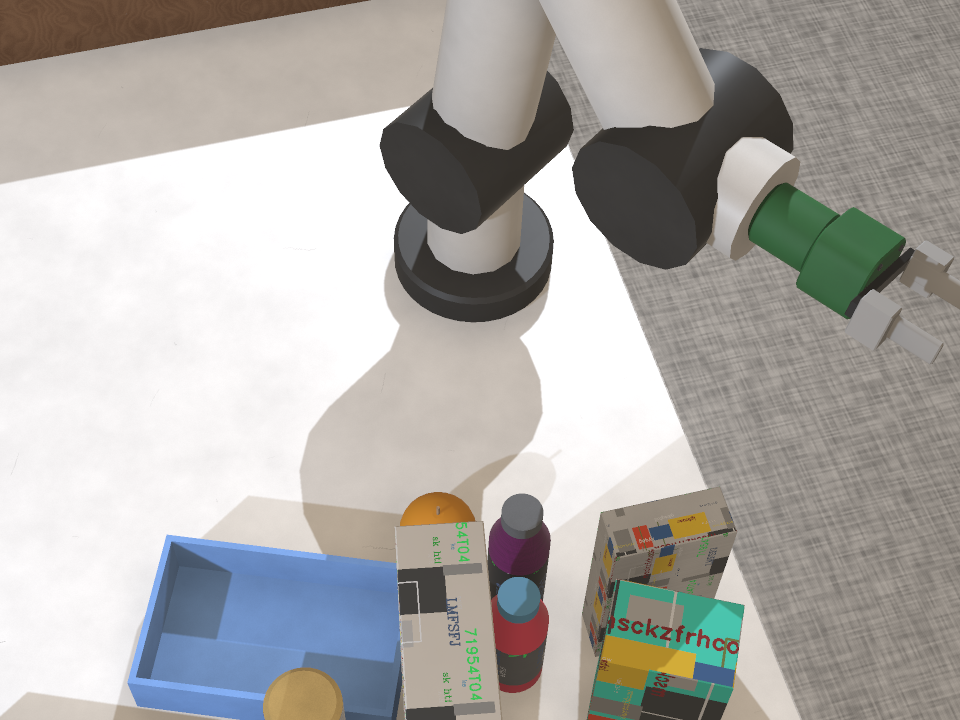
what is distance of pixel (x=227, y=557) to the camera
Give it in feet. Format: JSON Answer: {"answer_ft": 4.0}
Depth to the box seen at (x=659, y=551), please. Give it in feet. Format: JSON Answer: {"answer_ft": 3.5}
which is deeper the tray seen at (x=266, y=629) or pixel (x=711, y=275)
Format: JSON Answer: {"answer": "pixel (x=711, y=275)"}
